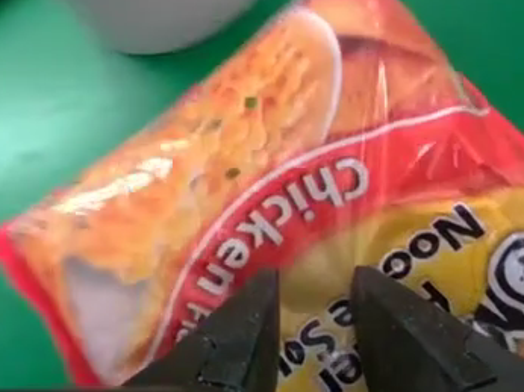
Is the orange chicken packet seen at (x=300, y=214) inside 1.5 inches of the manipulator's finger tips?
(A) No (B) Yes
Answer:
(B)
